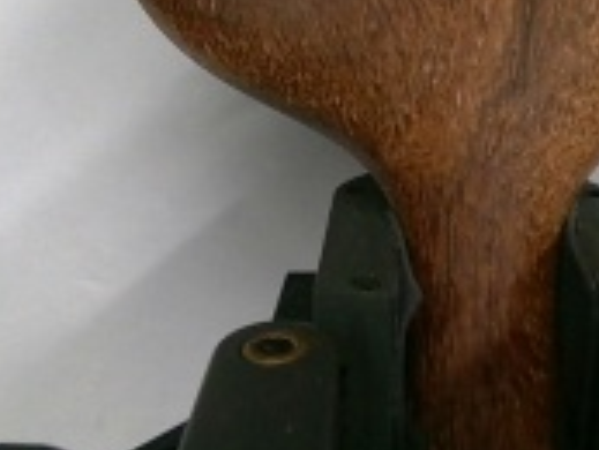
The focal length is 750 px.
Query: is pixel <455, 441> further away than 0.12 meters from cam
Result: No.
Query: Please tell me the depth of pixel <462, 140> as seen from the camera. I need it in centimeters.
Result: 8.1 centimeters.
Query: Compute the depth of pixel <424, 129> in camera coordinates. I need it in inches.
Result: 3.2 inches.
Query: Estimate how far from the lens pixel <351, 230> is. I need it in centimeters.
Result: 8.9 centimeters.
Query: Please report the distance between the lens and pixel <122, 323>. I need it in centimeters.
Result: 12.7 centimeters.
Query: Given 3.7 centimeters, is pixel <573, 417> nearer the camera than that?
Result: No.
